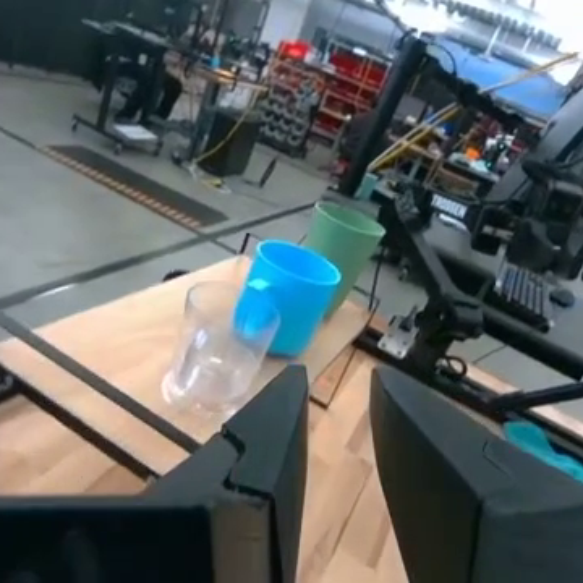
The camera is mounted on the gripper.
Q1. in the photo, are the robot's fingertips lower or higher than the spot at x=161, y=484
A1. The robot's fingertips are higher in the photo.

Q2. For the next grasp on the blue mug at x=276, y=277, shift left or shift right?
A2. It's left for the blue mug at x=276, y=277.

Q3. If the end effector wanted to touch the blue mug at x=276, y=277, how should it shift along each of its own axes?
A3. Move the gripper 2.7 cm left, 9.1 cm down and 35.7 cm forward.

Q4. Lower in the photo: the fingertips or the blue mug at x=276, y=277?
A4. The fingertips are lower in the photo.

